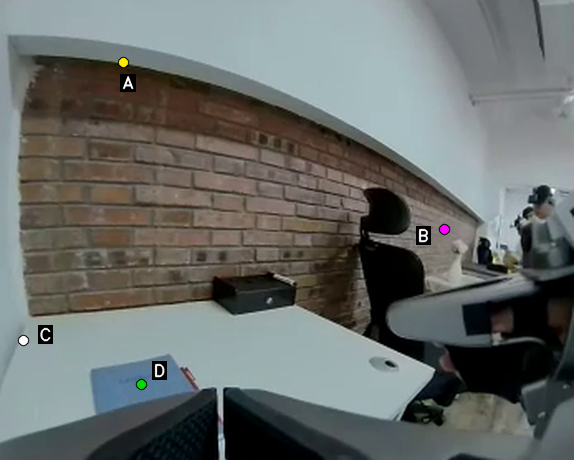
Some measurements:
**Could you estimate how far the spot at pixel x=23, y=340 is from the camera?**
29.9 cm

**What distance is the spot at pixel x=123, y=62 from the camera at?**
48.6 cm

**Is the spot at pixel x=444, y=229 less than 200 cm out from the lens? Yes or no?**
No

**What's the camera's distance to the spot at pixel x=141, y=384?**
29.5 cm

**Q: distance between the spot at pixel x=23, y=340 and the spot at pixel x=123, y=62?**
70.3 cm

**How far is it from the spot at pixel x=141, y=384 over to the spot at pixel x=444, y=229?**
292.5 cm

